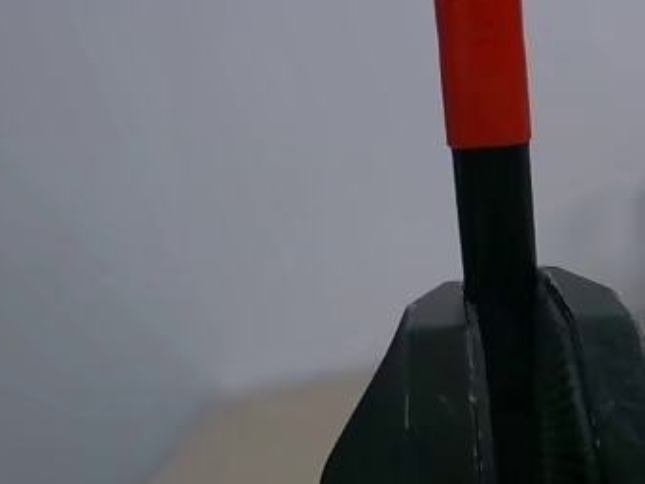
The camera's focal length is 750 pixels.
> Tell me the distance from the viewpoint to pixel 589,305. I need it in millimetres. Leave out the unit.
80
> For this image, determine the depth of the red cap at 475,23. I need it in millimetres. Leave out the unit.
85
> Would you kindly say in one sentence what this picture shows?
A dark gripper holds a black rod-like object with a red upper section, in front of a blurry pale grey background with a beige area at the bottom.
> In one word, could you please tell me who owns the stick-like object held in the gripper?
Unknown
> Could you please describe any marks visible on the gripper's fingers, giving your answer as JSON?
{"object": "gripper fingers", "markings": "light scratches and scuffs along the edges"}
